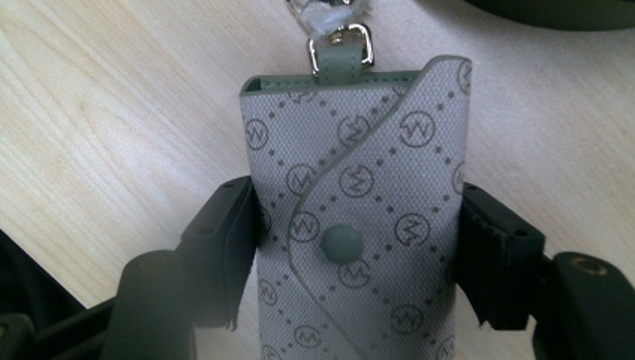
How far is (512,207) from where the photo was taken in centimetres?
10.6

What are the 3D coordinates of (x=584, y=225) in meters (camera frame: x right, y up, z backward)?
(0.086, -0.015, -0.104)

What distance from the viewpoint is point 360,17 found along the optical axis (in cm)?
9.9

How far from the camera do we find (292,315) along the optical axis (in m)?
0.08

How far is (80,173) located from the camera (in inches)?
4.95

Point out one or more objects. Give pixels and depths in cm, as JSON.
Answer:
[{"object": "grey patterned key pouch", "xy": [352, 186], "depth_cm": 7.1}]

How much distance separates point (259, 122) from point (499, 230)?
2.26 inches

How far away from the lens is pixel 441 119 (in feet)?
0.22

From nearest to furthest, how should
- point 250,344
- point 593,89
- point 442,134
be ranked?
point 442,134 < point 593,89 < point 250,344

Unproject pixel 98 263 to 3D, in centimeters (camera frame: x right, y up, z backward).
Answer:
(-9.1, -3.5, -13.4)

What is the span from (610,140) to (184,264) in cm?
12.2

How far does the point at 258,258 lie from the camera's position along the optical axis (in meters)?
0.09

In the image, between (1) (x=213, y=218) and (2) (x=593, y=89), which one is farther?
(2) (x=593, y=89)

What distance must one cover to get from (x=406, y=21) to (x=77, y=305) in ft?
0.77

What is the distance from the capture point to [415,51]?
0.324ft

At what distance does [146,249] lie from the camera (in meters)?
0.13

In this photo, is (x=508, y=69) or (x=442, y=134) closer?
(x=442, y=134)
